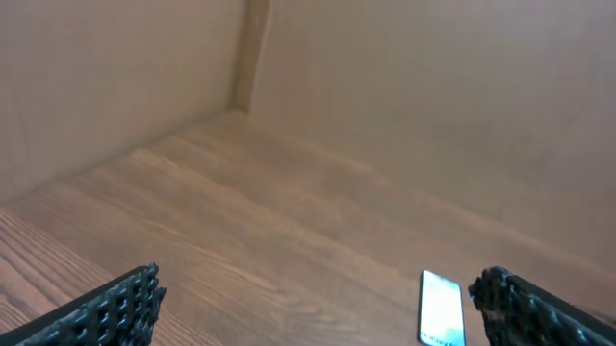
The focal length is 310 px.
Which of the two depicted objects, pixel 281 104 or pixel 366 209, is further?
pixel 281 104

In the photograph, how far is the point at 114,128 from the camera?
0.672 meters

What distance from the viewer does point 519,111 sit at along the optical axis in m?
0.752

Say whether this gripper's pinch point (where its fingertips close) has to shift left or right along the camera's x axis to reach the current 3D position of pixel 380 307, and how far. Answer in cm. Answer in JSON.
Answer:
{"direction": "right", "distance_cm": 12.2}

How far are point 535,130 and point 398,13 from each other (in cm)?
43.9

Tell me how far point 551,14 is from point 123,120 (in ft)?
3.139

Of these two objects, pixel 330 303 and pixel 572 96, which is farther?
pixel 572 96

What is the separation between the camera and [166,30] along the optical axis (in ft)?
2.308

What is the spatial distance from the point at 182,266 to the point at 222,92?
631 mm

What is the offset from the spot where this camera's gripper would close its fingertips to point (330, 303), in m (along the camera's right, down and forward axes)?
(0.036, 0.179, 0.416)

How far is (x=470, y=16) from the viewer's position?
718 mm

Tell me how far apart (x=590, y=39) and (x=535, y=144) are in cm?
24.1

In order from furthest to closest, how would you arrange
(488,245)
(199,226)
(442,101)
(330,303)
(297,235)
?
(442,101), (488,245), (297,235), (199,226), (330,303)

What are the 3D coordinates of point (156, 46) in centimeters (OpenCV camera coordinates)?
(-34.3, -28.6, 69.8)

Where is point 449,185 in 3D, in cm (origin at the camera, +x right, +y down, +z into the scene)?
(39.9, 3.2, 88.2)

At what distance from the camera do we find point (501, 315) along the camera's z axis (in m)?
0.088

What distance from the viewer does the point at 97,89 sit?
61.0 cm

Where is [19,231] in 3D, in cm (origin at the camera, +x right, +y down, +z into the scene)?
(-44.8, 8.9, 47.9)

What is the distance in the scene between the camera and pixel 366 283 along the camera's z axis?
565mm

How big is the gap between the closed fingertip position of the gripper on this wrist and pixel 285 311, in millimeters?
424

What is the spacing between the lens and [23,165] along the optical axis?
1.769ft

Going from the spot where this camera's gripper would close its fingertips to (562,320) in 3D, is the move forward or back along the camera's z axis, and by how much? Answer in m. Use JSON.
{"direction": "back", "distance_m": 0.026}

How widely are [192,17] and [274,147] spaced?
0.386 m

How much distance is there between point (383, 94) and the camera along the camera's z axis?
858mm

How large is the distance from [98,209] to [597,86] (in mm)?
1047

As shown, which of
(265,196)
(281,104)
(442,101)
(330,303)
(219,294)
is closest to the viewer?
(219,294)

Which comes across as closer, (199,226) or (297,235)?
(199,226)
